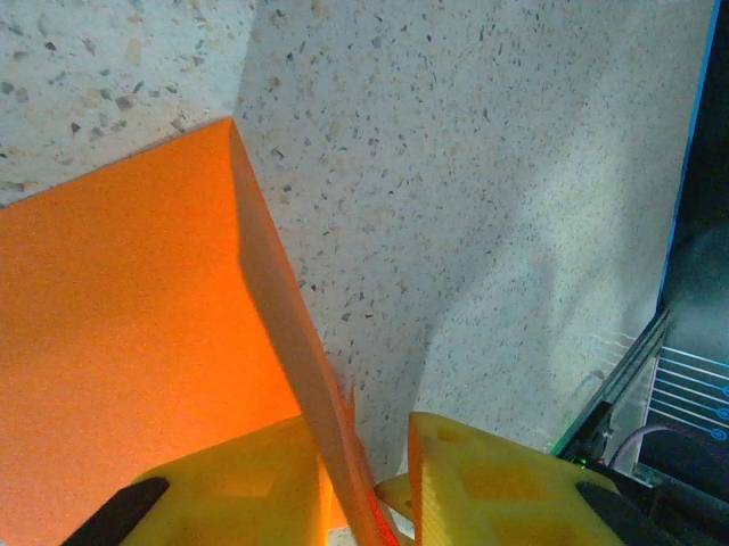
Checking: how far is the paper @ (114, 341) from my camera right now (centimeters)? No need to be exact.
11 cm, roughly.
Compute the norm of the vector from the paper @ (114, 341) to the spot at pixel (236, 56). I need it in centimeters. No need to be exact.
Around 8 cm.
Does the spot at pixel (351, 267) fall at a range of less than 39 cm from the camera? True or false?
true
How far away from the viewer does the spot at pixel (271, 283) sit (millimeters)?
About 136 mm.
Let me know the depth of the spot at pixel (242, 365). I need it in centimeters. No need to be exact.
It's roughly 13 cm from the lens.
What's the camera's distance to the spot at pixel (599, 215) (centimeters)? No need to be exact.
The camera is 33 cm from the spot at pixel (599, 215).
